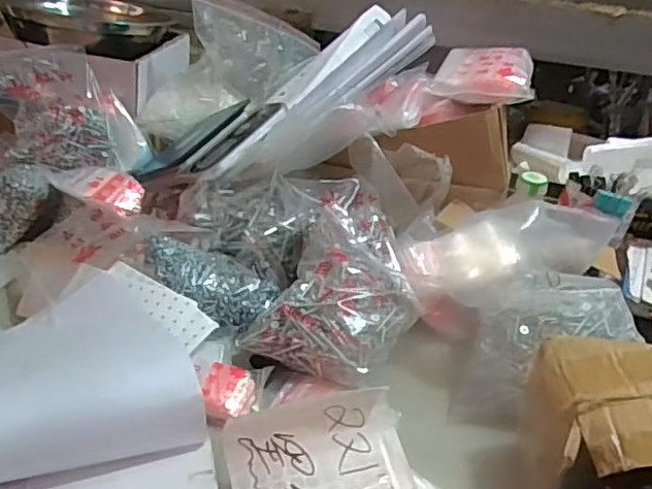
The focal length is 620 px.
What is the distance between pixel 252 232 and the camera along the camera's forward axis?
0.65 m

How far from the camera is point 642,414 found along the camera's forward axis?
369mm

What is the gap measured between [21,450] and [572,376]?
39.0 cm

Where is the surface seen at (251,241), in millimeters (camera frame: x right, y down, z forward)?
(-78, -3, 643)

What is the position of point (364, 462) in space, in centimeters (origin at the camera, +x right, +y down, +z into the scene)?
(2.8, 15.6, 44.4)

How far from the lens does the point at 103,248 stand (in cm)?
60.7

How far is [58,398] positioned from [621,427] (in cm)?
39.2

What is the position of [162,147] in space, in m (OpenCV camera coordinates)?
(-0.216, -0.129, 0.818)

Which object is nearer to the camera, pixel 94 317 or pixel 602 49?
pixel 94 317

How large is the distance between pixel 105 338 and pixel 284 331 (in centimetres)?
15.2

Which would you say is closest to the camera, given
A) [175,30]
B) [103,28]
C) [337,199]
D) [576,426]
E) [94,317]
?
[576,426]

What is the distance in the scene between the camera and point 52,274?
596mm

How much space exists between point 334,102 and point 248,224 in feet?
0.54

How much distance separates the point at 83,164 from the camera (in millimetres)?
733

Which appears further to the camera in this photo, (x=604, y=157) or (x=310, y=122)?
(x=604, y=157)

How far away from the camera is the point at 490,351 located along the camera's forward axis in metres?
0.55

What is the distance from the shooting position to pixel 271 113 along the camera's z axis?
2.298ft

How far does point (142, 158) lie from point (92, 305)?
288 mm

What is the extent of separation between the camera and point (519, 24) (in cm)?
88.6

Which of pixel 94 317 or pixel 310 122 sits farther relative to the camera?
pixel 310 122

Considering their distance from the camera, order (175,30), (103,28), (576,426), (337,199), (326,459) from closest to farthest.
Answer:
(576,426) < (326,459) < (337,199) < (103,28) < (175,30)

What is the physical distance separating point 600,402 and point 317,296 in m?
0.26

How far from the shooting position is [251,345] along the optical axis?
1.825ft
